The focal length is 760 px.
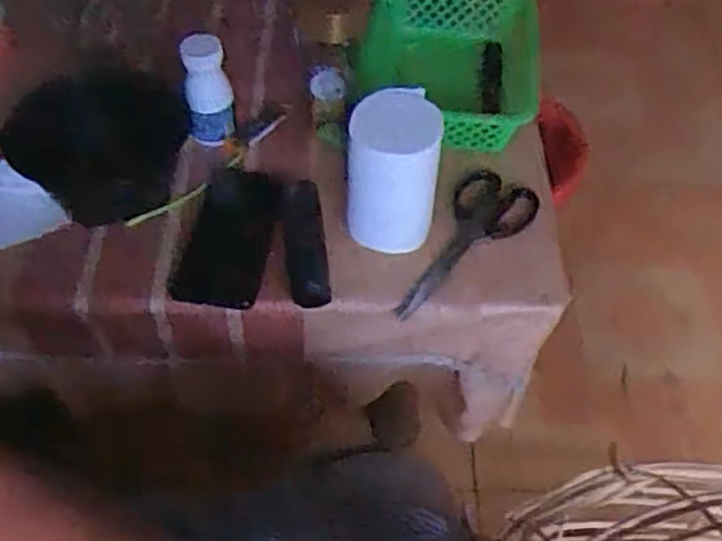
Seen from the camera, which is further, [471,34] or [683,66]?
[683,66]

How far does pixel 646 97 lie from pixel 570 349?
0.80 meters

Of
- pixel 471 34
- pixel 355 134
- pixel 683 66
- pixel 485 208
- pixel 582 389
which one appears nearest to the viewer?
pixel 355 134

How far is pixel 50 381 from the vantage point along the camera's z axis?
0.76 metres

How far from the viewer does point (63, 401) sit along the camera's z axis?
76.7cm

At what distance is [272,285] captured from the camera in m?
0.69

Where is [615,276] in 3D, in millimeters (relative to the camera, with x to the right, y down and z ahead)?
(417, 10, 1248)

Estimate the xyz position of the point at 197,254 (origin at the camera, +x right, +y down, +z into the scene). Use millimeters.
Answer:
(-155, -15, 724)

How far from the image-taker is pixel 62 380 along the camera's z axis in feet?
2.48

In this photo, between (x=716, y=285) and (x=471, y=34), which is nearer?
(x=471, y=34)

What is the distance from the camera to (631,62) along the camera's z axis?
1674mm

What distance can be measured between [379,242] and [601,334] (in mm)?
556

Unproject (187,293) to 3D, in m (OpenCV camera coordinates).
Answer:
(-0.158, 0.021, 0.693)

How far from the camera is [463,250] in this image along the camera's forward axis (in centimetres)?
71.7

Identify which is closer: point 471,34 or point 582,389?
point 471,34

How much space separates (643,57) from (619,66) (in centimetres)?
5.3

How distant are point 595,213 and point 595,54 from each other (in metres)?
0.51

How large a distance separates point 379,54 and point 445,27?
8.8cm

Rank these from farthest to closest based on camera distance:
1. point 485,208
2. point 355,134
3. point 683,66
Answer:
point 683,66 → point 485,208 → point 355,134

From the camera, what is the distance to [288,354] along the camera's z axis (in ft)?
2.45

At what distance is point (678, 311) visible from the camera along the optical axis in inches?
47.27

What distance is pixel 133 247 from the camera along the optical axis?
28.17 inches

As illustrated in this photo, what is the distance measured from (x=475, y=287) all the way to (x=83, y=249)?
1.194 feet
